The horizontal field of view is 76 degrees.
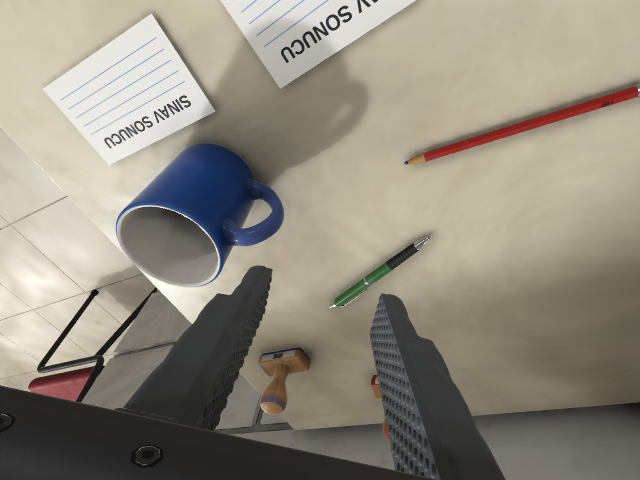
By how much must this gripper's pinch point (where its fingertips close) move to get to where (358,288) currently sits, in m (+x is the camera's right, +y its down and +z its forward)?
(0.038, 0.017, 0.202)

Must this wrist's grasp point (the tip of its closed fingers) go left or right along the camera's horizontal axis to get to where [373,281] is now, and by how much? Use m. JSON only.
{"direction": "right", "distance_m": 0.051}

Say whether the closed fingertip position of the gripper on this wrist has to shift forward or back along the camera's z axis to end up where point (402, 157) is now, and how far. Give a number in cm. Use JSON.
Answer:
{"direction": "forward", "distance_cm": 11.5}

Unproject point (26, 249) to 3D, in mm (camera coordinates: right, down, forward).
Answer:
(-1243, 40, 1729)

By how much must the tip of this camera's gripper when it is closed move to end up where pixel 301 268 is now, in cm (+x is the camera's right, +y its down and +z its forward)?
(-2.0, -0.2, 21.2)

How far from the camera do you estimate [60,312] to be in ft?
6.54

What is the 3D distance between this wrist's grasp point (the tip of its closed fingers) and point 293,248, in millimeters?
200

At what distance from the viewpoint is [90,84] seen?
325 mm

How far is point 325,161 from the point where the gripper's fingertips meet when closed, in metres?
0.16

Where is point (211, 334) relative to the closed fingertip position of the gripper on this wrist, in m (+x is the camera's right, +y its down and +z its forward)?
(-0.034, -0.002, -0.080)

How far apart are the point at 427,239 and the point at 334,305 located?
0.426ft

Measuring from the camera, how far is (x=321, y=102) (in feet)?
1.00

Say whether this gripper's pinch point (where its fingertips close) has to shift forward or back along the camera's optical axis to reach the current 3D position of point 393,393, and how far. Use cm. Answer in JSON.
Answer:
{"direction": "back", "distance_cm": 6.6}

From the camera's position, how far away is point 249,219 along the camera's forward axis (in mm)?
388

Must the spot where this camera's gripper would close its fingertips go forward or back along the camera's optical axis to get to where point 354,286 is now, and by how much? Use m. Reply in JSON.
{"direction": "forward", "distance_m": 0.206}

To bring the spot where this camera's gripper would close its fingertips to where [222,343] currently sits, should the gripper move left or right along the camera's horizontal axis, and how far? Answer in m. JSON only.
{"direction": "left", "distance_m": 0.030}

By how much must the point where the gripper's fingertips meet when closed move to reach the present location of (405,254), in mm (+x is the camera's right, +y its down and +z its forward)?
(77, -18, 165)

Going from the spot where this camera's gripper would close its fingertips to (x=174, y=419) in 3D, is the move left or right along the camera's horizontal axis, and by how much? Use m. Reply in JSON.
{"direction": "left", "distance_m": 0.032}
